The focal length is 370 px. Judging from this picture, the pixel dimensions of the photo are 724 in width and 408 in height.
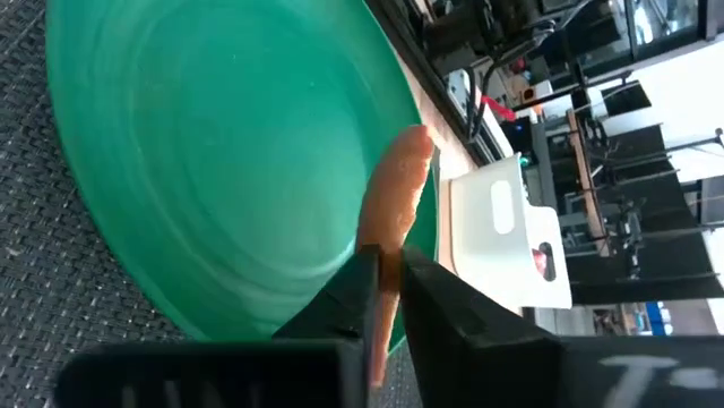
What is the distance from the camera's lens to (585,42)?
11.495ft

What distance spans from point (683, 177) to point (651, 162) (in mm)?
289

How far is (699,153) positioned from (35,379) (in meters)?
4.377

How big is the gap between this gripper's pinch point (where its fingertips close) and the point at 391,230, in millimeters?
10

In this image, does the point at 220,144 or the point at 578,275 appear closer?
the point at 220,144

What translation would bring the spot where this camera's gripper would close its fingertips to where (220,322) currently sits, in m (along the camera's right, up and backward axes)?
(-0.069, -0.032, -0.044)

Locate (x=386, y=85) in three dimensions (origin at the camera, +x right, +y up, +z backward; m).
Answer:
(0.019, 0.087, -0.276)

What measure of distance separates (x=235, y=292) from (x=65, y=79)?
0.339 feet

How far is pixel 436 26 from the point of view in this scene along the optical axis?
0.376 metres

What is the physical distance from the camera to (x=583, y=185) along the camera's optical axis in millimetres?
2873

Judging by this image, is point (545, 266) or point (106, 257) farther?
point (545, 266)

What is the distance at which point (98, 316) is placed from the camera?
134 millimetres

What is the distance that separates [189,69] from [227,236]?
8.3 centimetres

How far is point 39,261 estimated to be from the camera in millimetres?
124

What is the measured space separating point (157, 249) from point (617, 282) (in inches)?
193.77

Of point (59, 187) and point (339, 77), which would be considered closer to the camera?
point (59, 187)

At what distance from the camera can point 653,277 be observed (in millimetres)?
3806

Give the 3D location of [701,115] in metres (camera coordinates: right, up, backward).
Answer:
(2.987, 0.756, -3.198)

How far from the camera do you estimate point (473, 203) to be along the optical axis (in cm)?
38.7

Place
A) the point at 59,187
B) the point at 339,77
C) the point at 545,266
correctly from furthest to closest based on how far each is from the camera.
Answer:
1. the point at 545,266
2. the point at 339,77
3. the point at 59,187

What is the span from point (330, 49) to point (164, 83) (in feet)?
0.415

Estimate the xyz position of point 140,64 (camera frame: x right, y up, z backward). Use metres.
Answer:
(-0.094, 0.059, -0.156)

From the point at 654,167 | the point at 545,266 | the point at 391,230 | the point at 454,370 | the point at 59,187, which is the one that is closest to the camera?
the point at 454,370

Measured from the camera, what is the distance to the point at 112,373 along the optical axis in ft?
0.113

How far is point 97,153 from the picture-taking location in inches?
5.13

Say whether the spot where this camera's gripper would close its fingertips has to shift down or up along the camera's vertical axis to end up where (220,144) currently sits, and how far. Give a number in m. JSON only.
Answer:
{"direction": "up", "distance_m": 0.047}

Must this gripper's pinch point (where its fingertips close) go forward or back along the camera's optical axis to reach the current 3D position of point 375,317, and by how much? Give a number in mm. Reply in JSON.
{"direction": "back", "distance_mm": 25}
